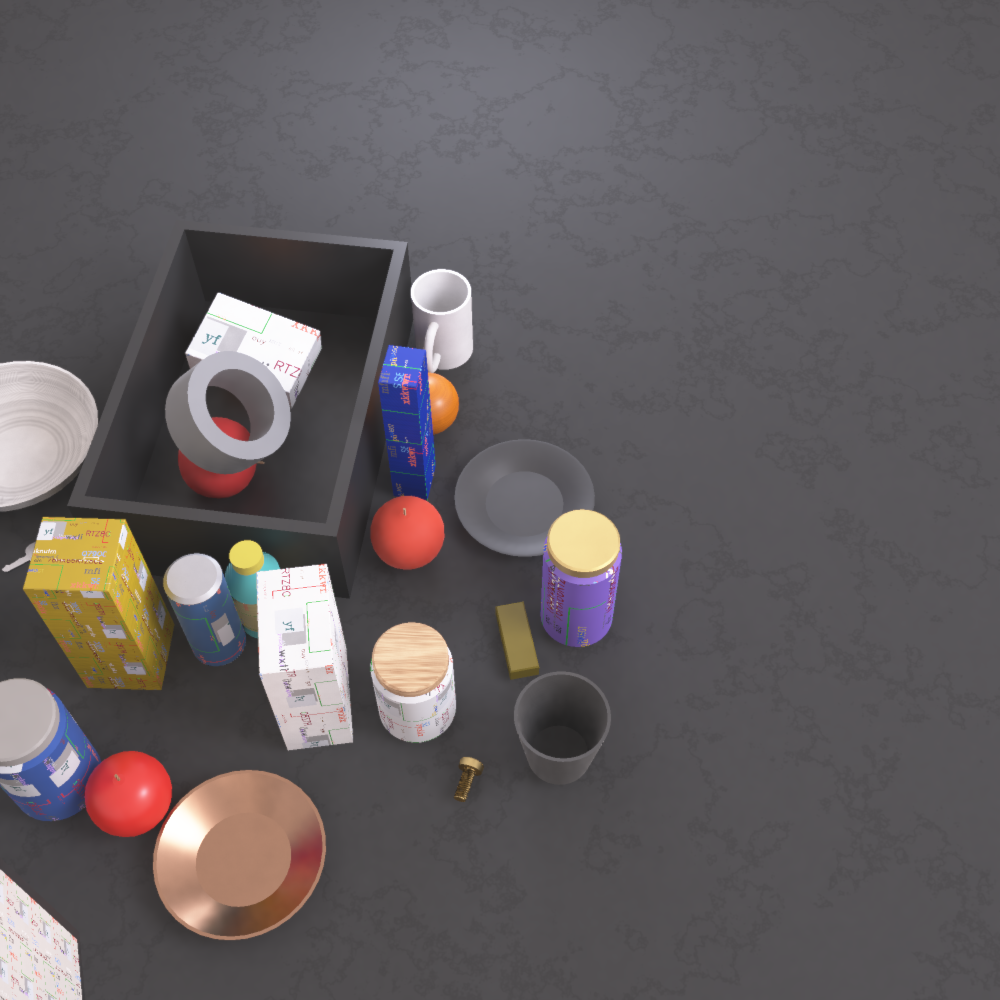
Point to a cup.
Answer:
(561, 725)

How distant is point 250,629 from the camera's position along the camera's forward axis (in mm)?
1256

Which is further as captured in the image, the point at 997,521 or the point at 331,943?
the point at 997,521

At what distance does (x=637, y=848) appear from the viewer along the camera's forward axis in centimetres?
115.2

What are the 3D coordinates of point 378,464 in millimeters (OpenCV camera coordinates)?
(-130, -38, 1371)

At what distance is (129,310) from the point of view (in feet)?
4.937

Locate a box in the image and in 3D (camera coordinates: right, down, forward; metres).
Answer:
[303, 656], at (-0.165, 0.131, 1.074)

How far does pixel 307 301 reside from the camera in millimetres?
1484

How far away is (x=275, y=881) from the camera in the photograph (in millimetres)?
1133

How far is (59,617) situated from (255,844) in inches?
10.50

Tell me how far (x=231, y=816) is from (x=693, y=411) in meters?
0.651

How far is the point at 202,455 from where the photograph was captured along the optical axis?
1250 millimetres

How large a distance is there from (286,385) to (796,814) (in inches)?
25.85

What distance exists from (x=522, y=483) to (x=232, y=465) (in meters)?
0.305

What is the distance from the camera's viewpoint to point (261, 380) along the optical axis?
128.8cm

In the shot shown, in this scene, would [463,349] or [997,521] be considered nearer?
[997,521]

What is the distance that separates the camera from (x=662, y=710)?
1.225m

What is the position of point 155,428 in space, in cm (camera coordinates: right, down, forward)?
(-37.4, -7.8, 138.9)

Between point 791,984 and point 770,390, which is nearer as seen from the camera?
point 791,984
